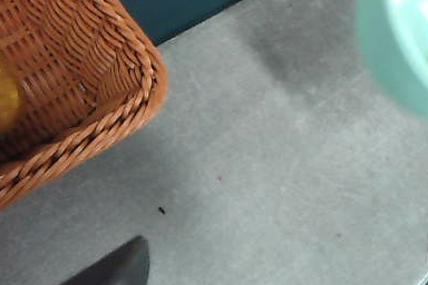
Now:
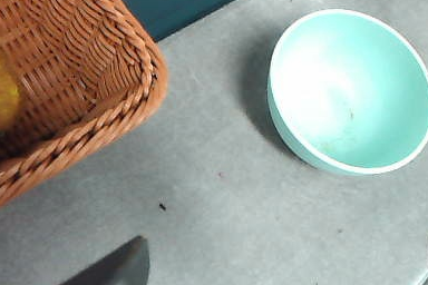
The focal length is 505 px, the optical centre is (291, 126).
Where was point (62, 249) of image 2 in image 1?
[62, 253]
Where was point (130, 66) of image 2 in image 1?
[131, 69]
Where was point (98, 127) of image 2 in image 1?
[98, 131]
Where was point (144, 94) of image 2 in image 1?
[144, 97]
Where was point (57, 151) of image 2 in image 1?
[57, 155]
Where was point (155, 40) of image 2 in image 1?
[155, 44]
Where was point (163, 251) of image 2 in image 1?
[162, 254]
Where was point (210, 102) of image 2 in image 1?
[209, 106]
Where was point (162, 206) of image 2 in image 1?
[161, 210]
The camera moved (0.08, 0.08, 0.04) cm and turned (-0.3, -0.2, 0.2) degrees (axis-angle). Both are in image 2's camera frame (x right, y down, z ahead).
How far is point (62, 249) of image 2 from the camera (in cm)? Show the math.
In image 1: (62, 253)
Lens distortion: small
With the camera's turn undone = (62, 253) rotated by (0.3, 0.2, -0.2) degrees = (65, 251)
Shift in x = 65 - 62 = 3 px, too small to triangulate
Estimated depth ≈ 29.3 cm
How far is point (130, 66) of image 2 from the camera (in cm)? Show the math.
In image 1: (131, 69)
Lens distortion: small
With the camera's turn undone = (131, 69) rotated by (0.3, 0.2, -0.2) degrees = (133, 67)
Shift in x = 133 - 130 = 3 px, too small to triangulate
Estimated depth ≈ 29.0 cm
